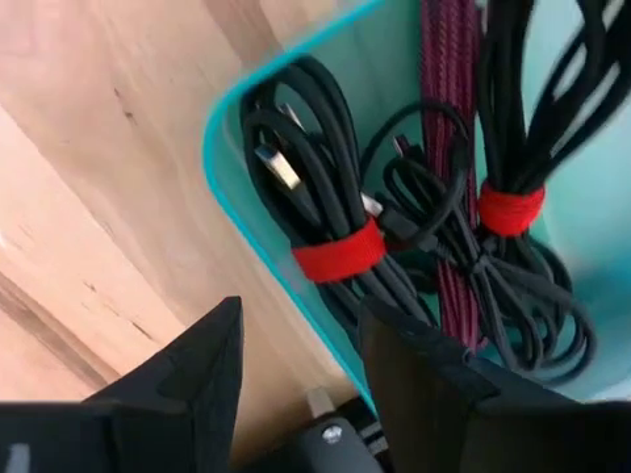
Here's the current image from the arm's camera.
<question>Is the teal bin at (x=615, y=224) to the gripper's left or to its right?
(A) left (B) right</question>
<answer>(B) right</answer>
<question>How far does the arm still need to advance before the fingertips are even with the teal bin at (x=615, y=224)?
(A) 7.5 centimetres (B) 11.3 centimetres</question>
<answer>(B) 11.3 centimetres</answer>
